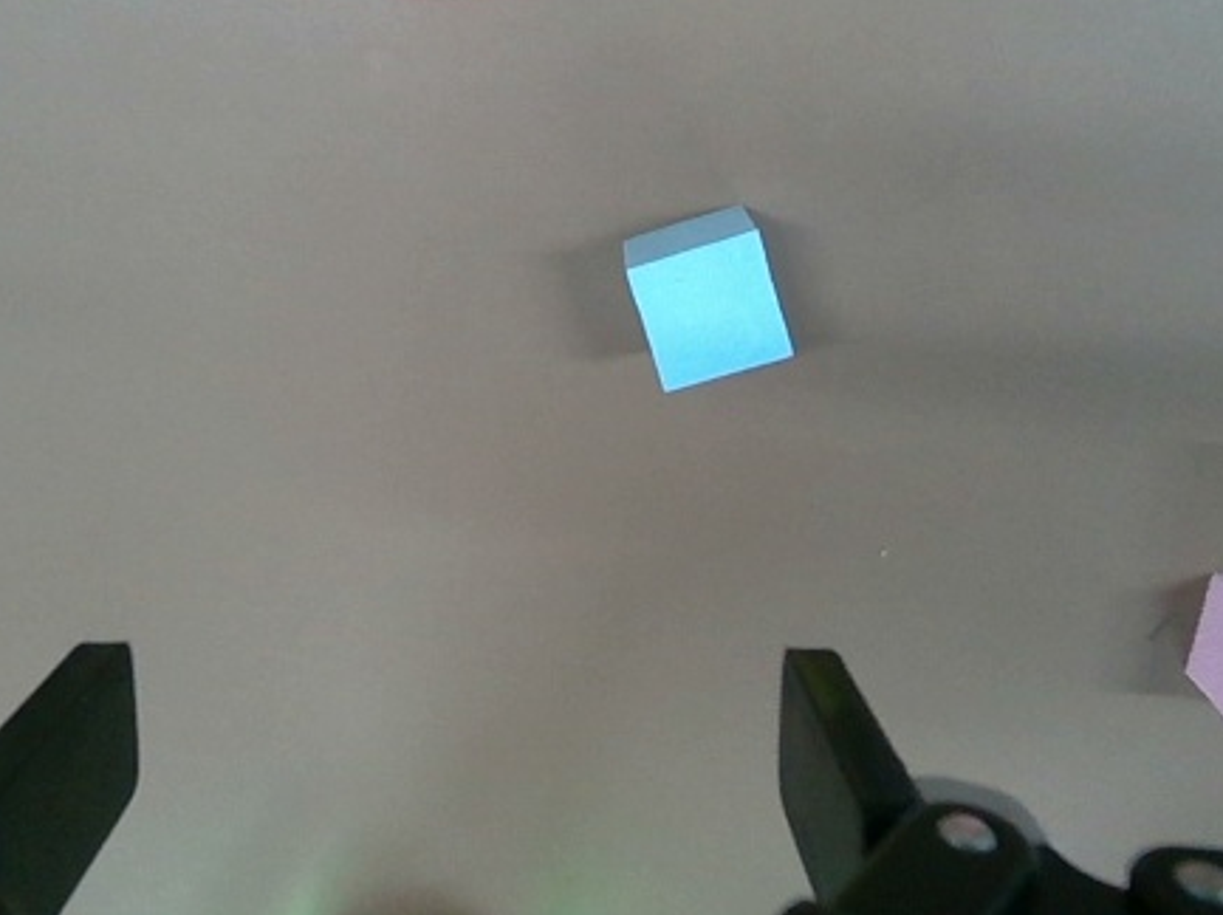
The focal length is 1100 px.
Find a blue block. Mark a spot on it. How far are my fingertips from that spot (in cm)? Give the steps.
Where the fingertips would meet: pixel (457, 710), depth: about 16.4 cm
Blue block: pixel (701, 283), depth: about 47.6 cm
Forward = object depth - fingertip depth = 47.6 - 16.4 = 31.2 cm
Right of the fingertips: about 8.7 cm
Down from the fingertips: about -6.8 cm
Total distance = sqrt(forward^2 + right^2 + down^2) = sqrt(31.2^2 + 8.7^2 + (-6.8)^2) = 33.1 cm
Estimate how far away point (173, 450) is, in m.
0.586
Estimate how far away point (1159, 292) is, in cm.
52.4
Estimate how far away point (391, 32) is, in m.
0.520
